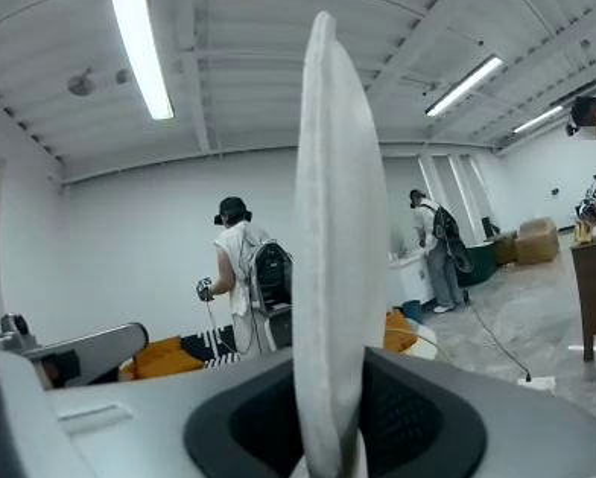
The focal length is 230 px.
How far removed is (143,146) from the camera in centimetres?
265.0

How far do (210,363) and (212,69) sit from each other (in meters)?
2.92

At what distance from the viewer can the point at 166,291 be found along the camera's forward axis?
2600 mm

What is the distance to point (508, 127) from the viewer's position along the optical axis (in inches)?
129.23

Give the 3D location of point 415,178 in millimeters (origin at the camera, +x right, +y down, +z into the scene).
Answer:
(2128, -1115, 3791)

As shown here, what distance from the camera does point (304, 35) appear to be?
1.64 m

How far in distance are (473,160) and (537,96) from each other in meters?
1.95

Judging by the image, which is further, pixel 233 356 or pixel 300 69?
pixel 233 356

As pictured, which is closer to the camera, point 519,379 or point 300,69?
point 519,379

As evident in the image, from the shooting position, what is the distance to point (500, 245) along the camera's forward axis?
3.24 m

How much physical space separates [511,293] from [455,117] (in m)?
3.00

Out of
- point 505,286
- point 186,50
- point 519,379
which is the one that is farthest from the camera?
point 505,286

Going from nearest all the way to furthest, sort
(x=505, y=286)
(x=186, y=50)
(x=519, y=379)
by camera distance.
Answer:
(x=519, y=379)
(x=186, y=50)
(x=505, y=286)

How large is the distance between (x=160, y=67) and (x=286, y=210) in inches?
83.14

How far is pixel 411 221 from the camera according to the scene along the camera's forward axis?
11.603 feet

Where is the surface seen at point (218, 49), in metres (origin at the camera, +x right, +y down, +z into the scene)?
(-0.677, -1.441, 1.493)

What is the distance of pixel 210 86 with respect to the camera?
2.03m

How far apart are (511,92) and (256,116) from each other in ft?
13.54

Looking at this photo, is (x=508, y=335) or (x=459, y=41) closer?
(x=508, y=335)

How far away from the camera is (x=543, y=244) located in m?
2.46

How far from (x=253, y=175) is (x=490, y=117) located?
4664 mm

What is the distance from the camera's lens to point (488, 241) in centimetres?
342.9

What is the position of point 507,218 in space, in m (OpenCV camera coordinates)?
(4.685, -0.460, 3.928)
